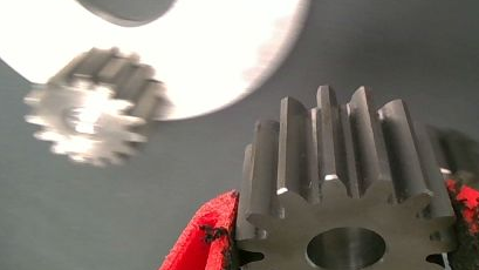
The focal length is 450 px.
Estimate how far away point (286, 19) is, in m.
0.17
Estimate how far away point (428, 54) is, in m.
0.18
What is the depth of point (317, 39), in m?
0.18
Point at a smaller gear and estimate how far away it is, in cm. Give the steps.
Pixel: (94, 109)
Edge pixels: (52, 143), (153, 72)
Apparent size = sqrt((153 - 52)^2 + (143 - 72)^2) = 123 px
Actual size: about 4.6 cm
Distance from the camera = focal length * actual size / apparent size = 450 * 4.6 / 123 = 16.8 cm
